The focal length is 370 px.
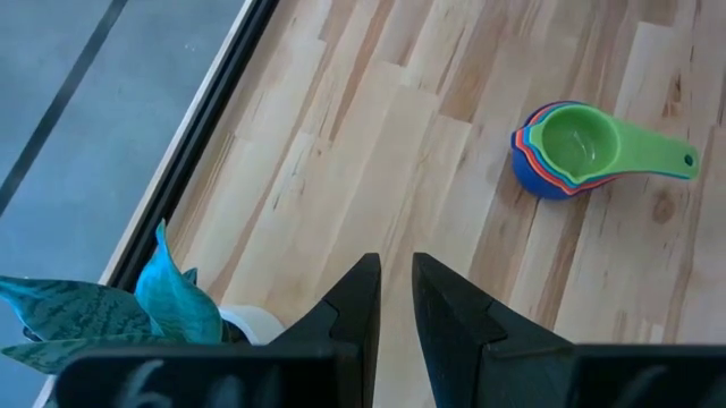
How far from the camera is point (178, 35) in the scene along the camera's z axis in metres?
1.573

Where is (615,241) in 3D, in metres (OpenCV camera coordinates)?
(0.242, 0.033, 0.353)

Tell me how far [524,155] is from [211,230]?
32.8 centimetres

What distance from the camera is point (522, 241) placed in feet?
1.188

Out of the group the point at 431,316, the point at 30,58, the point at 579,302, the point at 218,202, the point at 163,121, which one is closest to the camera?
the point at 431,316

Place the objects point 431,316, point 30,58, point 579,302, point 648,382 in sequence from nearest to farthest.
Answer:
1. point 648,382
2. point 431,316
3. point 579,302
4. point 30,58

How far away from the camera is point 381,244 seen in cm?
37.7

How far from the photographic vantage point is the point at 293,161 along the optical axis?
409 millimetres

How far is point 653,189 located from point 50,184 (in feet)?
6.431

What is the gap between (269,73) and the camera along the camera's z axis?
1.444 feet

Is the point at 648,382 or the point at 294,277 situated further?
the point at 294,277

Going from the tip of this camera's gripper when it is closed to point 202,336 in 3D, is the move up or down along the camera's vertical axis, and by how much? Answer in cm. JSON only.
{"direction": "down", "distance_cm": 5.4}

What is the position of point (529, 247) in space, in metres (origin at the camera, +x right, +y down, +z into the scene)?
(0.161, 0.039, 0.360)

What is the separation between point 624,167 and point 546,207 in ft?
0.271

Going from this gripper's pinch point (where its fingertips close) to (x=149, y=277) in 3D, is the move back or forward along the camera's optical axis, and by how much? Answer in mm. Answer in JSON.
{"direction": "forward", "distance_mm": 76}

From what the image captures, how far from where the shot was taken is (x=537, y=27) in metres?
0.417

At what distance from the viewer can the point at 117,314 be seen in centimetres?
23.9

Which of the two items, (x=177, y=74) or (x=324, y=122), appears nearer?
(x=324, y=122)

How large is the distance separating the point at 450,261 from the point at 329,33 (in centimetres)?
30.5

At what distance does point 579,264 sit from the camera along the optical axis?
1.153ft

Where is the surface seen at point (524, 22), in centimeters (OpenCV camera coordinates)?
(18.4, -21.5, 42.1)

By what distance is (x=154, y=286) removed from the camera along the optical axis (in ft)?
0.610

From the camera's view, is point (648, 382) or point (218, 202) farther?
point (218, 202)

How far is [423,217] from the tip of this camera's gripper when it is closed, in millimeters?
274

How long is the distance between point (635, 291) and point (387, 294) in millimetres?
233

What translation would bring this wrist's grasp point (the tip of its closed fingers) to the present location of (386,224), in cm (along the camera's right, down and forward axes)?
(1.1, -0.1, 27.2)

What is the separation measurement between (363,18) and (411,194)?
9.05 inches
